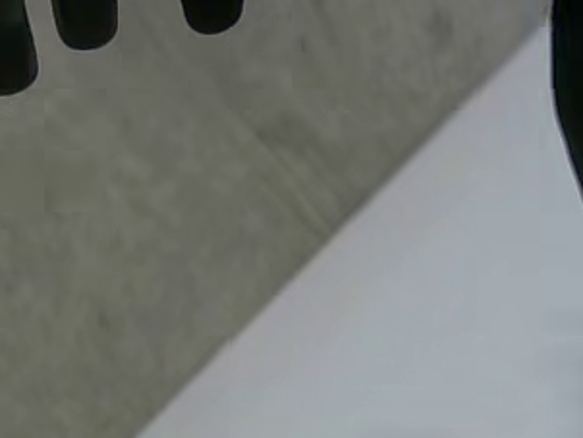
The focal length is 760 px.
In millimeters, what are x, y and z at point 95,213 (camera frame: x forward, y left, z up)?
(664, 173, 5)

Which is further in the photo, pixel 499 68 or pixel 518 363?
pixel 499 68

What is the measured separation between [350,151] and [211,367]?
24.2 cm

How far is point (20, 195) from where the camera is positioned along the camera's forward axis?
0.644m

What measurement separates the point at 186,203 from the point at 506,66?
33.9 centimetres

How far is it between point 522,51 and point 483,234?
13.30 inches

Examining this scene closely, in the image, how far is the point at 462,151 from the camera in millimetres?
661

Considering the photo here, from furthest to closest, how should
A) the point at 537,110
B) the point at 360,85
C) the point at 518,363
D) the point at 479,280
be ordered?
the point at 360,85
the point at 537,110
the point at 479,280
the point at 518,363

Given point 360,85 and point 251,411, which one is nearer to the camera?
point 251,411

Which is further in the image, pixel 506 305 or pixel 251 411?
pixel 251 411

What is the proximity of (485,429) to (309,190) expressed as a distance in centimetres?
40.9

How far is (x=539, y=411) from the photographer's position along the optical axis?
0.328m

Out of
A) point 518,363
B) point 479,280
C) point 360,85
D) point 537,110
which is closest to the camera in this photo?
point 518,363

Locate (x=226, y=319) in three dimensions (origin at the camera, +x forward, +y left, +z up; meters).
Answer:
(0.706, 0.061, -0.095)

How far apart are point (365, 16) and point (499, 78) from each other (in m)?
0.141

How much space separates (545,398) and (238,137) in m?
0.430

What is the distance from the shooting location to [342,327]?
0.547 metres

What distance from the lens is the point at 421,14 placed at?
751mm

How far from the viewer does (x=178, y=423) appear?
629 mm

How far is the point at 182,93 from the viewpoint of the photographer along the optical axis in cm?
68.4

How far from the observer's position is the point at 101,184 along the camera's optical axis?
2.181ft

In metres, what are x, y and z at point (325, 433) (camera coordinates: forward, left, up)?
(0.439, -0.020, -0.126)

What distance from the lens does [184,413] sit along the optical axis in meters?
0.643
